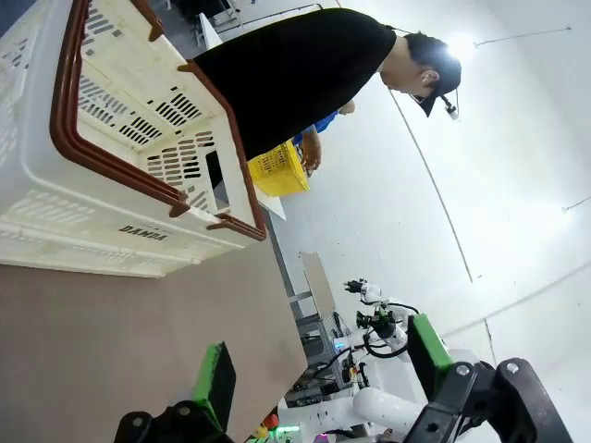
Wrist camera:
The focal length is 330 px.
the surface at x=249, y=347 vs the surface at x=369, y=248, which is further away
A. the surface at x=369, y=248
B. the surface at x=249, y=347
A

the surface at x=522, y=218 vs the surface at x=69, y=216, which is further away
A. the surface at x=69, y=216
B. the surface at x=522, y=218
B

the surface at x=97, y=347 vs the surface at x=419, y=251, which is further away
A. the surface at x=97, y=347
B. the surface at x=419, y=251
B

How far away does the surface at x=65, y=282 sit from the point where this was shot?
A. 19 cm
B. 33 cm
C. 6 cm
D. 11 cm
B

